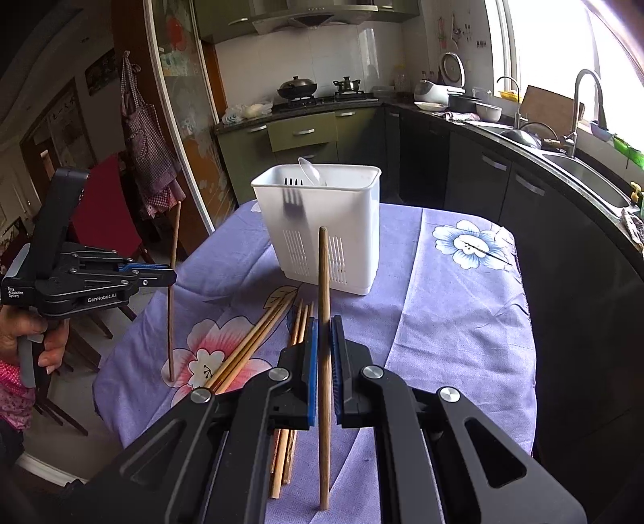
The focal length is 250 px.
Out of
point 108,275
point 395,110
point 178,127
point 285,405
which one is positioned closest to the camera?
point 285,405

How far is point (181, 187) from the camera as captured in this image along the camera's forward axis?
1.250m

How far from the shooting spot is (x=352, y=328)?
29.7cm

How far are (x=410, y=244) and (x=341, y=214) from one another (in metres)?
0.196

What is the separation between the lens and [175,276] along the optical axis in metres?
0.225

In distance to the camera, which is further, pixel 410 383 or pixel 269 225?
pixel 269 225

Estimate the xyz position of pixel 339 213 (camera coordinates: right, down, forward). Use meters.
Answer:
(0.020, -0.053, 0.249)

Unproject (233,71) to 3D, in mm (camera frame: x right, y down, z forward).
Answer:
(-773, -1741, 1616)

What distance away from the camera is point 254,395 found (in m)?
0.065

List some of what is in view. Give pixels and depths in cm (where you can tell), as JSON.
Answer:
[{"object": "sink", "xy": [584, 173]}, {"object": "stove", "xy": [312, 100], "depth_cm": 168.4}]

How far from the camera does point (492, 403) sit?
18.6 cm

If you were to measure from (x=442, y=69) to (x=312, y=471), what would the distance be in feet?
6.707

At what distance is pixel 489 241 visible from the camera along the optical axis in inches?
14.60

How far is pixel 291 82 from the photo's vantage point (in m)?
1.527

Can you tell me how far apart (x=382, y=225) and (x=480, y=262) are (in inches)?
7.48

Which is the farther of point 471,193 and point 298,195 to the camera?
point 471,193

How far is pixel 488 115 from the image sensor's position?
2.797ft

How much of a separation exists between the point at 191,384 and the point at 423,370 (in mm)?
280
